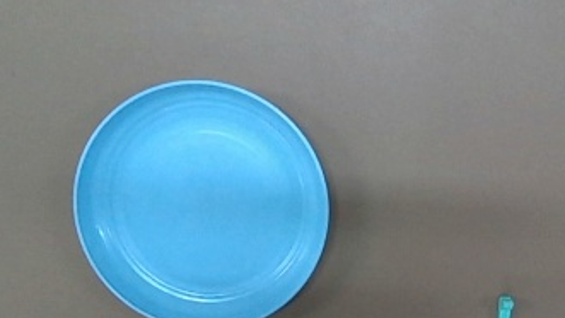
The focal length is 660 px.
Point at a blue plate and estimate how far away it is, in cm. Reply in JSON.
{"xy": [200, 188], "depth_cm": 53.0}
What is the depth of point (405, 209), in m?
0.537
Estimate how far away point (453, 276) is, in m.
0.547
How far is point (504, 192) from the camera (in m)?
0.534
